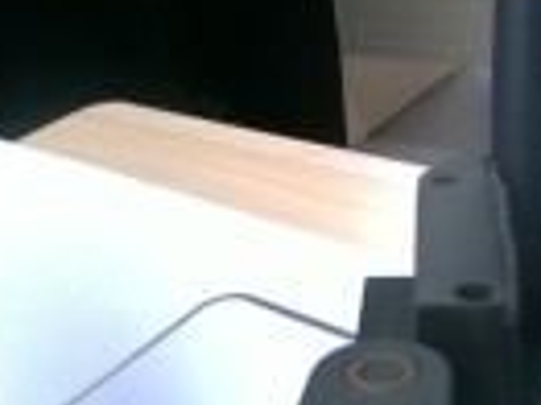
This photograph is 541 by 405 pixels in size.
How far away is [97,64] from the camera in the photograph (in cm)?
164.6

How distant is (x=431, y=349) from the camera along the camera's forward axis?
2.81 inches

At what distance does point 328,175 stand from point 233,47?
1.040 meters

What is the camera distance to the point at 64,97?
1611mm

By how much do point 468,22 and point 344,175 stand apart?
120.8cm

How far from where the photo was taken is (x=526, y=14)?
88 mm

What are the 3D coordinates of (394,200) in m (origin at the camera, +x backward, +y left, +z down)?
(-0.447, -0.063, -0.001)

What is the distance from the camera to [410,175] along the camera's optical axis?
1.516 ft

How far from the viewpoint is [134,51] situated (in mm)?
1636

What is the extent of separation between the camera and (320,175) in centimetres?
48.7

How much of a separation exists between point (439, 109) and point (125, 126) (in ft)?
5.019

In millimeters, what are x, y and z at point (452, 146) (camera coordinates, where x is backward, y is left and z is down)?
(-1886, -392, -120)

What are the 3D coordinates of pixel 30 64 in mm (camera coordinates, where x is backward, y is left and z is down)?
(-1559, 379, -228)

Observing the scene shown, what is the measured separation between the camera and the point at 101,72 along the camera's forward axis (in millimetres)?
1658

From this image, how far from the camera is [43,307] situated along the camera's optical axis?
1.307 feet
